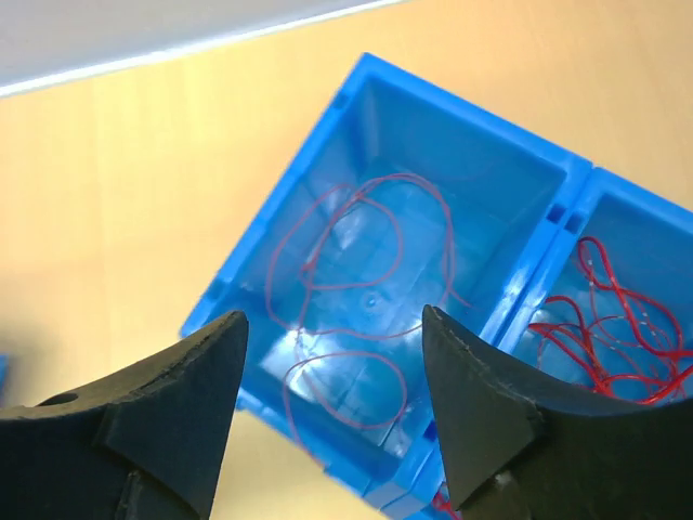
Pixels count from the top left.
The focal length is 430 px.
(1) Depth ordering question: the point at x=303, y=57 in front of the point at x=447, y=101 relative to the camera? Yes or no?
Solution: no
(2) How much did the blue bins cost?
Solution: The photo doesn't show a price, so I can't tell what they cost.
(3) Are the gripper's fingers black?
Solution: Yes, they're black.
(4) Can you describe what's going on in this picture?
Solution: Two black gripper fingers reach in from the bottom of the view over blue plastic bins set side by side on a light wood-coloured surface. One bin holds a few loops of thin reddish cord, while the bin to its right holds a denser tangle of red cords.
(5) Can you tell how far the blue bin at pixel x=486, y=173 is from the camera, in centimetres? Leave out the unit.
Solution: 30
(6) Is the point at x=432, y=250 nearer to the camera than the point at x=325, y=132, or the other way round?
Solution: point at x=325, y=132
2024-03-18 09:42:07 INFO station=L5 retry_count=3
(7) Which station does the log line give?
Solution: The log line gives the station as L5.
